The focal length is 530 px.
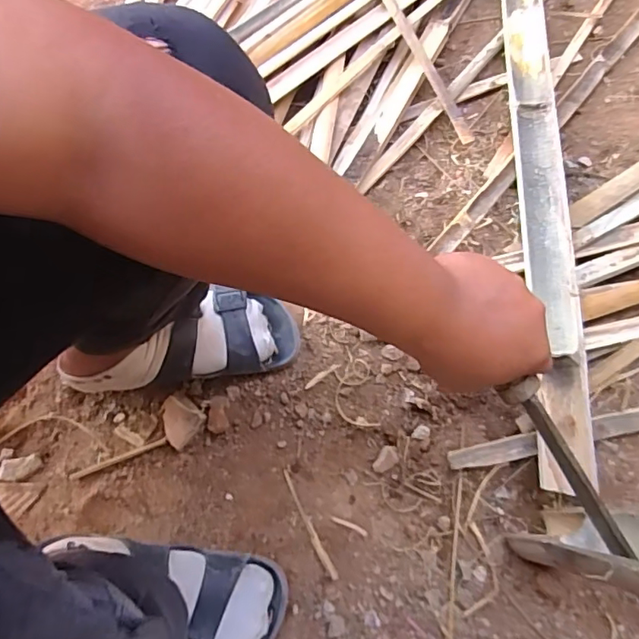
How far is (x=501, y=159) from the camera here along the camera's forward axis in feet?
2.315

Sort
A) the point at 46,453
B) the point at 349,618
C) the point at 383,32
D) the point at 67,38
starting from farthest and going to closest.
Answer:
the point at 383,32 > the point at 46,453 > the point at 349,618 > the point at 67,38

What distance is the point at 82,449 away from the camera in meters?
0.658

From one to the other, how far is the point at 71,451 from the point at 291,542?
0.895 ft

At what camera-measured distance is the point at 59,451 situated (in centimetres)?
66.0

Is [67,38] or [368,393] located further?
[368,393]

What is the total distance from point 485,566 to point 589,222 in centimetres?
42.1

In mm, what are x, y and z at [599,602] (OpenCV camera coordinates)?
(287, 278, 595)

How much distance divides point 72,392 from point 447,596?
47.8cm

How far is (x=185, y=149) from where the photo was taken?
0.741ft

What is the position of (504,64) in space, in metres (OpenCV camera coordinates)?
(0.288, -0.396, 0.747)

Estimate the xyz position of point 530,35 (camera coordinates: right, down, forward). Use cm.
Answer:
(33.0, -44.4, 74.2)

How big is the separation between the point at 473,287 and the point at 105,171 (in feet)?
0.756

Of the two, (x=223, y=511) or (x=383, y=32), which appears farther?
(x=383, y=32)

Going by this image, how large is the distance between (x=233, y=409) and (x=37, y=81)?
19.58 inches

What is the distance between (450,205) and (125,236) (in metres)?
0.542

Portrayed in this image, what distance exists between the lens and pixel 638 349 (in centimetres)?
62.4

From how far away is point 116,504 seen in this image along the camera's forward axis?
63.6 cm

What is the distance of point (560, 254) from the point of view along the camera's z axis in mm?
632

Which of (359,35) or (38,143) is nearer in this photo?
(38,143)

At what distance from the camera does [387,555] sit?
0.614 metres

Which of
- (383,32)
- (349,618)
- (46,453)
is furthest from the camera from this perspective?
(383,32)

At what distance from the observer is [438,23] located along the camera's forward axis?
2.499ft
